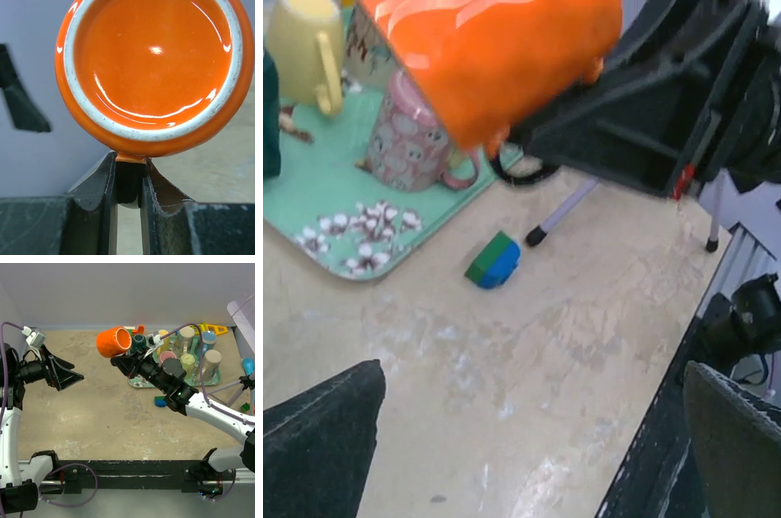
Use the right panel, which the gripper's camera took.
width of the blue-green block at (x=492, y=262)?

approx. 4.3 centimetres

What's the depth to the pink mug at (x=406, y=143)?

approx. 53.4 centimetres

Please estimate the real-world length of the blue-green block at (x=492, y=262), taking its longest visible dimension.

approx. 6.8 centimetres

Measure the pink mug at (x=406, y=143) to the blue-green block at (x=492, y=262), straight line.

approx. 15.6 centimetres

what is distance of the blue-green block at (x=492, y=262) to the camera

approx. 57.4 centimetres

